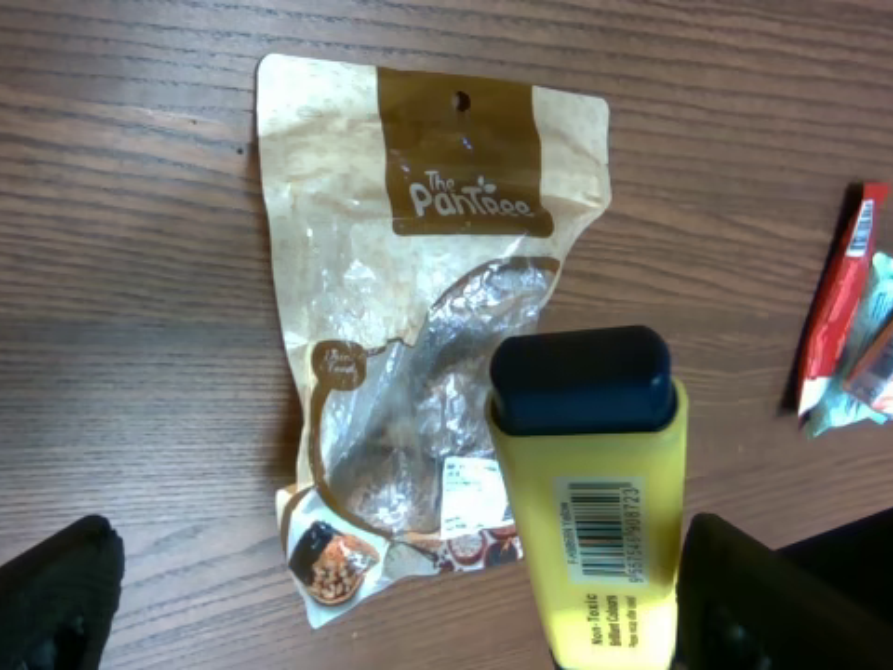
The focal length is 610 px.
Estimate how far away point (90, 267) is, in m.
0.204
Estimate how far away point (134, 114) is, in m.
0.194
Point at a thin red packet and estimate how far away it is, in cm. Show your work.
Location: (847, 276)
Opposite edges: (798, 409), (879, 183)
Size in pixels = sqrt((879 - 798)^2 + (409 - 183)^2) = 240 px
Actual size ≈ 14.4 cm
Distance = focal length * actual size / size in pixels = 610 * 14.4 / 240 = 36.6 cm
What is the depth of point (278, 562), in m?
0.282
